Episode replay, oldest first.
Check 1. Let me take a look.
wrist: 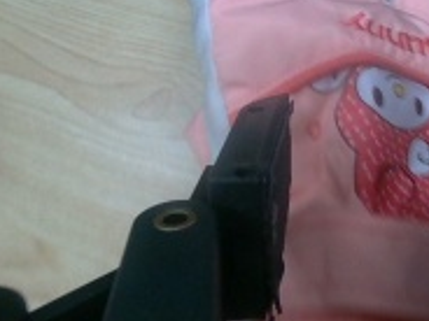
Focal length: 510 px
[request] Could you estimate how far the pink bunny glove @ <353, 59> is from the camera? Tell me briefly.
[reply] Looks like 0.108 m.
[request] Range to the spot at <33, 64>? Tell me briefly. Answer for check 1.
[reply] Close to 0.208 m.
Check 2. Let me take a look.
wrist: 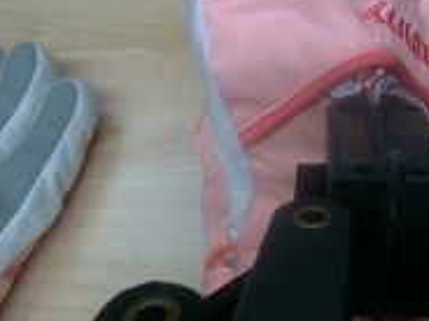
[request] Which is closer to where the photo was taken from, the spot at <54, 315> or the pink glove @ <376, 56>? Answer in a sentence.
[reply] The pink glove @ <376, 56> is nearer.
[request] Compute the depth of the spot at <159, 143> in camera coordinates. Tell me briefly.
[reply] Roughly 0.249 m.
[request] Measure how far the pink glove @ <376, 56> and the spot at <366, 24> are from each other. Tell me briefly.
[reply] Estimated: 0.011 m.
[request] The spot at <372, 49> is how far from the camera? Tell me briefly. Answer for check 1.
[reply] Close to 0.110 m.
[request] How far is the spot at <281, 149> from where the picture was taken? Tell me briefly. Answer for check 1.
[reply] 0.082 m.
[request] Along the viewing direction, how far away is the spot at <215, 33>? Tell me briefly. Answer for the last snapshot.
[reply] Depth: 0.120 m.
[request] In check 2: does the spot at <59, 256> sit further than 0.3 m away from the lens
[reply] No
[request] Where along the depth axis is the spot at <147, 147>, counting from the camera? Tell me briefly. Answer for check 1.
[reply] Depth: 0.179 m.
